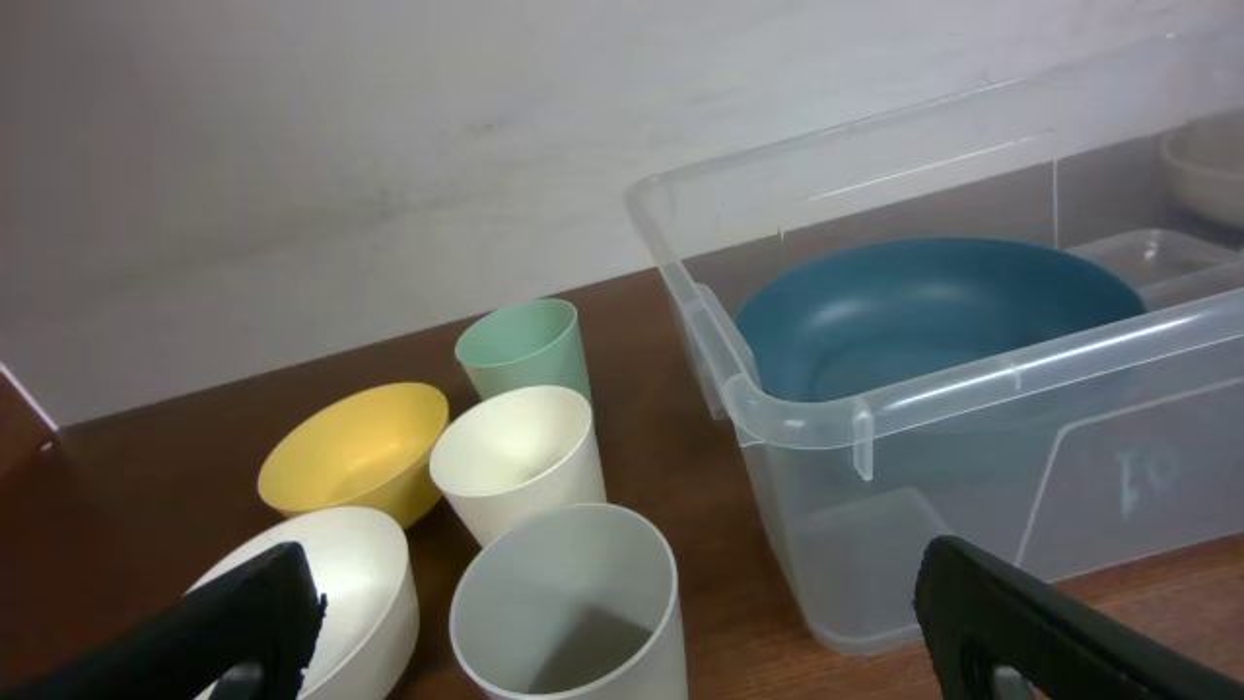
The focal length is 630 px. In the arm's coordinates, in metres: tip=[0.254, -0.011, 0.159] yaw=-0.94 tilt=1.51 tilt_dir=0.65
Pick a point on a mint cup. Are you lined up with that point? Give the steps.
Mint cup: at (525, 358)
Where the gripper would land if lowered vertically: below the image
Gap right in the image ≈ -0.073 m
Gap up in the image ≈ 0.227 m
Image right, in the arm's axes = (cos(yaw), sin(yaw)) = (cos(-0.94), sin(-0.94)) = (0.590, -0.808)
Image up, in the arm's axes = (-sin(yaw), cos(yaw)) = (0.808, 0.590)
Move = gap right × image right + gap up × image up = -0.073 × (0.590, -0.808) + 0.227 × (0.808, 0.590) = (0.140, 0.193) m
Target = tip + move = (0.254, -0.011) + (0.140, 0.193) = (0.394, 0.182) m
Distance to move = √(0.140² + 0.193²) = 0.238 m
Lined up (within 0.02 m)? 0.238 ≥ 0.02, so no
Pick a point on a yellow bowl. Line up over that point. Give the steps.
Yellow bowl: at (346, 459)
Where the gripper would land if lowered vertically: below the image
Gap right in the image ≈ -0.230 m
Gap up in the image ≈ 0.270 m
Image right, in the arm's axes = (cos(yaw), sin(yaw)) = (cos(-0.94), sin(-0.94)) = (0.590, -0.808)
Image up, in the arm's axes = (-sin(yaw), cos(yaw)) = (0.808, 0.590)
Move = gap right × image right + gap up × image up = -0.230 × (0.590, -0.808) + 0.270 × (0.808, 0.590) = (0.082, 0.345) m
Target = tip + move = (0.254, -0.011) + (0.082, 0.345) = (0.336, 0.334) m
Distance to move = √(0.082² + 0.345²) = 0.355 m
Lined up already (within 0.02 m)? 0.355 ≥ 0.02, so no
